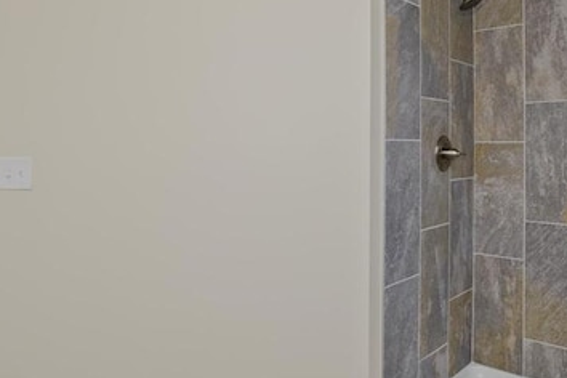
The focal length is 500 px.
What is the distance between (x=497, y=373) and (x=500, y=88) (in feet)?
4.65

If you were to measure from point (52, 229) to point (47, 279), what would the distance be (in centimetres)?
18

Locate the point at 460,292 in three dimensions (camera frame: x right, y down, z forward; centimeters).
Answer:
(88, 50, 250)

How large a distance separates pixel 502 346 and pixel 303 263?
1271mm

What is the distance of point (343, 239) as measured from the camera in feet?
6.37

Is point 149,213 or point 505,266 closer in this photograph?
point 149,213

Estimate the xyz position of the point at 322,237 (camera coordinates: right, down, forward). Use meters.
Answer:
(0.15, 0.18, 1.94)

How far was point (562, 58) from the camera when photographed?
7.29 ft

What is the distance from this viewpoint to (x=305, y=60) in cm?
187

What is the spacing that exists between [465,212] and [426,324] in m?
0.60

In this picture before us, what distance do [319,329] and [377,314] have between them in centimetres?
23

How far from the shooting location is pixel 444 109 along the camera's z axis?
2.29 metres

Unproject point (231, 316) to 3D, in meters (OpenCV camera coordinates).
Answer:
(-0.20, 0.48, 1.95)

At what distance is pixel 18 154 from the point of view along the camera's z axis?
1.84 metres

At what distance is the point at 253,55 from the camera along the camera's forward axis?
1.86 meters

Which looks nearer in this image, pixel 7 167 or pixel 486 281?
pixel 7 167

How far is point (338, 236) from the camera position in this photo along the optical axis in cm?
194

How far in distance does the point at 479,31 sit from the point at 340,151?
45.8 inches

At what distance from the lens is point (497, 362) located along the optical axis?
8.39ft

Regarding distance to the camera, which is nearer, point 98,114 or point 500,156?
point 98,114

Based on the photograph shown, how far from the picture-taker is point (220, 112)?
6.14ft
